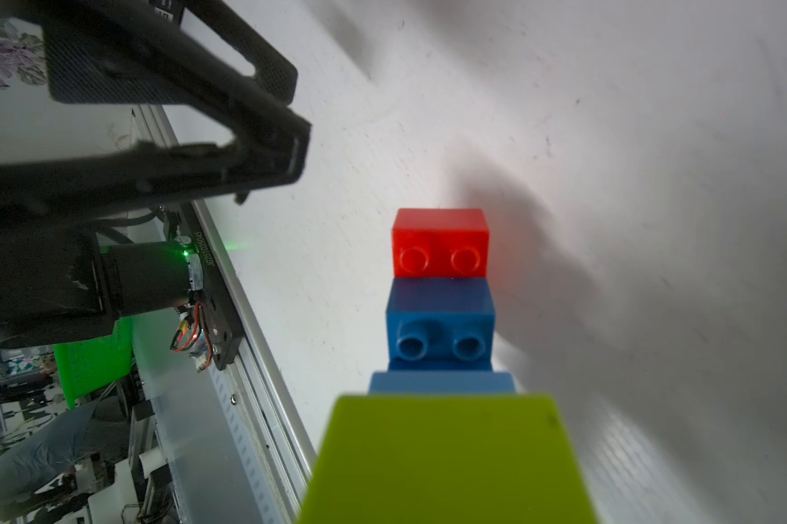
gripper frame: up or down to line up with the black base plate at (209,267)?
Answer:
Down.
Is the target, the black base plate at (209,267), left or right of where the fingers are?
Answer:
Left.
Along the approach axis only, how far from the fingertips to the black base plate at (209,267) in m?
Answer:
0.195 meters.
